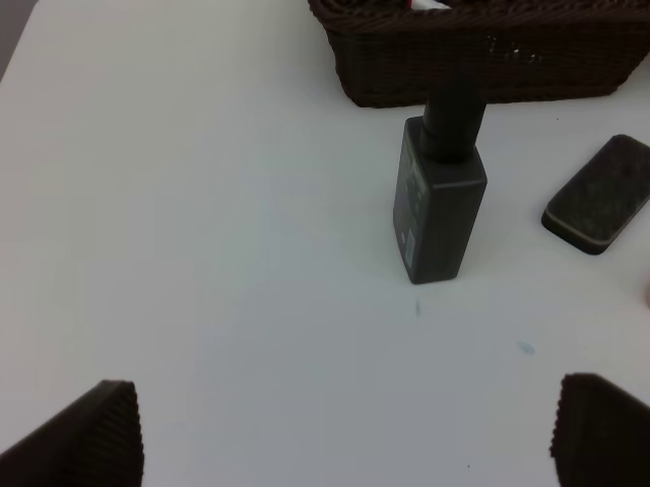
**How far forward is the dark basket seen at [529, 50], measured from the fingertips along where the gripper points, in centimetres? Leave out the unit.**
38.4

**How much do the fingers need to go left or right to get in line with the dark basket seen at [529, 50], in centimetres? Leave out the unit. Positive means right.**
14.8

